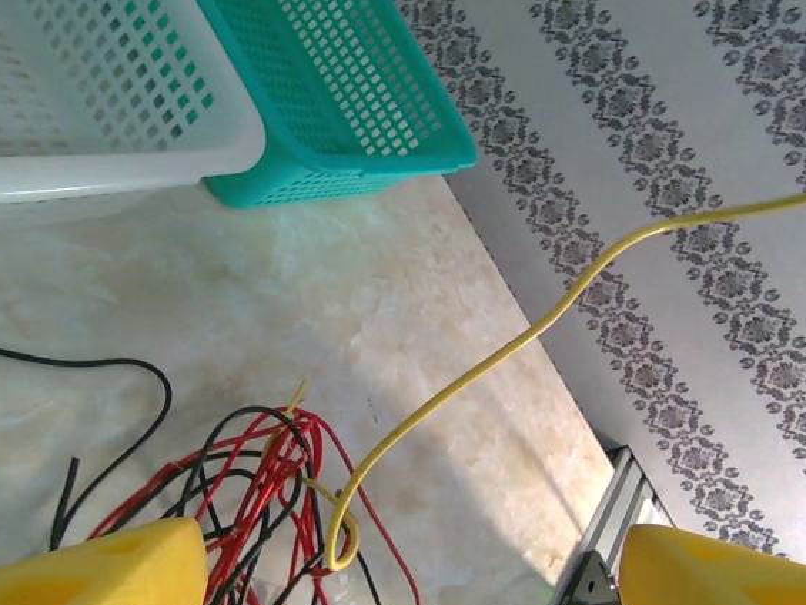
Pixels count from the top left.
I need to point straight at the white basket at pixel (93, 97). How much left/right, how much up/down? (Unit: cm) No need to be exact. left: 19 cm and up: 6 cm
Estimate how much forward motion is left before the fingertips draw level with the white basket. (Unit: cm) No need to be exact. 30 cm
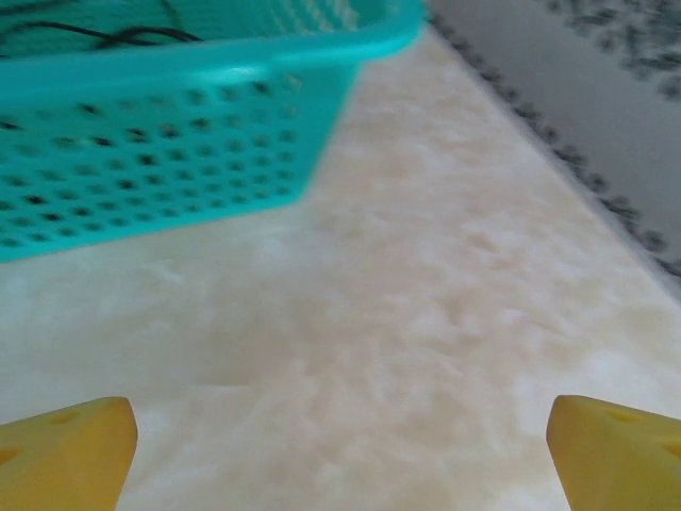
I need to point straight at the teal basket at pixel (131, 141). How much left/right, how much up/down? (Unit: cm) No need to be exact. left: 7 cm and up: 5 cm
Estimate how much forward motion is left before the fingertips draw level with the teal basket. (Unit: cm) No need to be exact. 8 cm
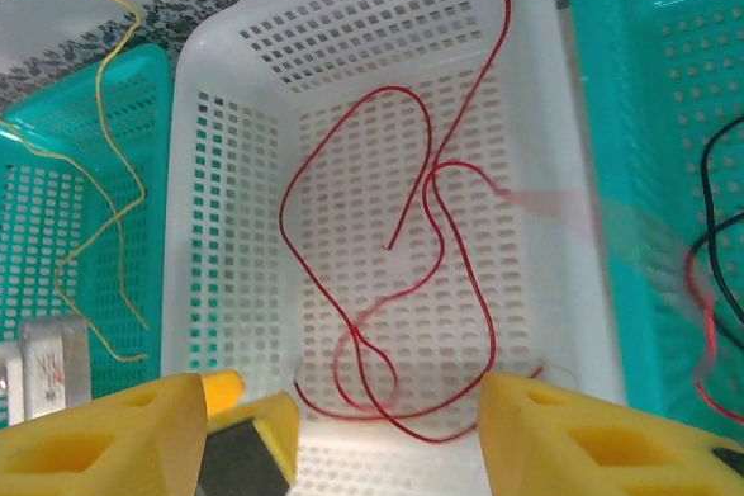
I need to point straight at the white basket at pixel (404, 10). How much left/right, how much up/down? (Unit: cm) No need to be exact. right: 5 cm and up: 5 cm
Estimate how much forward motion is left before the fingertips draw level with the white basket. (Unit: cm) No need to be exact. 30 cm
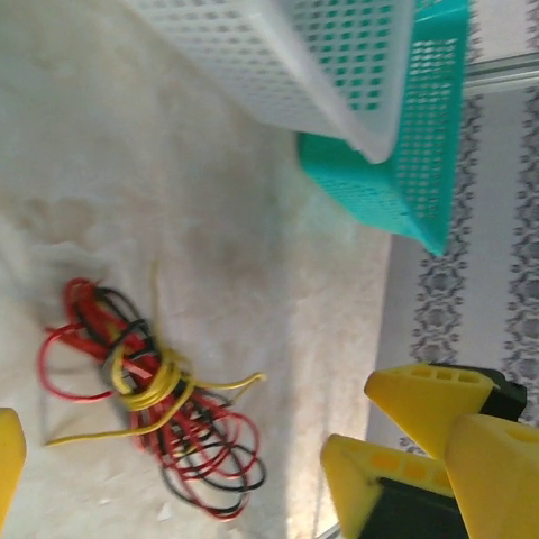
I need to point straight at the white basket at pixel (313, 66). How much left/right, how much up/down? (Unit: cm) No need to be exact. right: 4 cm and up: 7 cm
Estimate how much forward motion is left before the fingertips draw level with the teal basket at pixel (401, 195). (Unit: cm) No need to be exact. 29 cm
